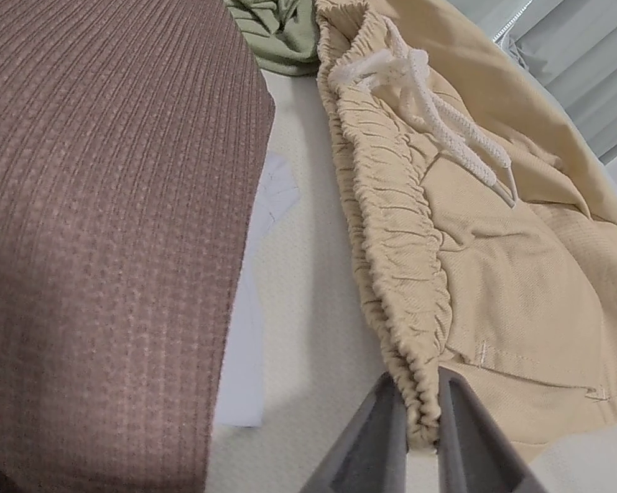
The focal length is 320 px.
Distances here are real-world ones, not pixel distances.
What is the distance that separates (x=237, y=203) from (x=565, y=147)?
0.24 metres

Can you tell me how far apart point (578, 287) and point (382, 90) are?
14.1 centimetres

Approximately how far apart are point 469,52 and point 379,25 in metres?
0.07

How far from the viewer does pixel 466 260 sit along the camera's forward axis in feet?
0.32

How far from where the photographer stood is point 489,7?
0.87 m

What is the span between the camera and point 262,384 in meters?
0.08

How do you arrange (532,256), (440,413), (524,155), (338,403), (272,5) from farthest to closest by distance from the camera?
(524,155) > (272,5) > (532,256) > (338,403) > (440,413)

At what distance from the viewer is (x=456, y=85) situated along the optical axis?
173 millimetres

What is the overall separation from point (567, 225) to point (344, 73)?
0.19m

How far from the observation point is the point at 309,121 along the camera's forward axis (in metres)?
0.14

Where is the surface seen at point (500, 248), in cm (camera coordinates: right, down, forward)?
(7.1, 0.2, 10.7)

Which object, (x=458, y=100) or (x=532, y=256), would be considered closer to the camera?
(x=532, y=256)

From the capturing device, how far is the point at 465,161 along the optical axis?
12.4 cm

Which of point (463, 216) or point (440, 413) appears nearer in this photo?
point (440, 413)

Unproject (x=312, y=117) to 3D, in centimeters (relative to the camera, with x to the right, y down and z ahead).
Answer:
(0.0, -6.0, 14.5)

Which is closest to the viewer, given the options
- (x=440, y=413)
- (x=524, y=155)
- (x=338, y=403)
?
(x=440, y=413)

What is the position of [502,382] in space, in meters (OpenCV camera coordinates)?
(0.061, 0.048, 0.090)

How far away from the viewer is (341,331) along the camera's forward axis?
10.0 cm

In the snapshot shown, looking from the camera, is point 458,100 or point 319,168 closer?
point 319,168

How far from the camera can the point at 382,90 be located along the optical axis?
0.417 feet

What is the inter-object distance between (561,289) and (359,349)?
97 mm

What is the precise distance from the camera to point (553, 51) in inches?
37.42
